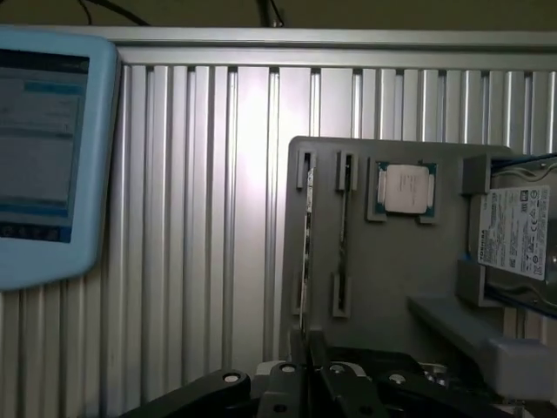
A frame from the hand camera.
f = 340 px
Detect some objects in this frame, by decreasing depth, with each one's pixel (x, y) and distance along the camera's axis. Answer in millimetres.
1. gray plastic tray: [395, 259], 317 mm
2. light blue tablet: [58, 91], 298 mm

